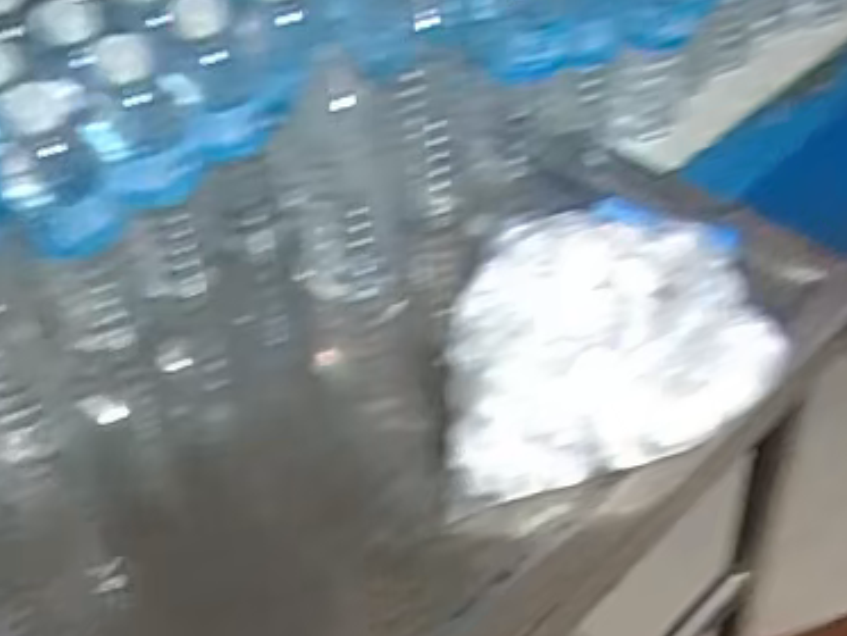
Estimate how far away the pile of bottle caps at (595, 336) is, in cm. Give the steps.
Edge pixels: (445, 353), (787, 353)
Real size: about 20.5 cm
Size in pixels = 787 - 445 = 342 px
Focal length: about 1270 px
Distance from the camera = focal length * real size / size in pixels = 1270 * 20.5 / 342 = 76.1 cm
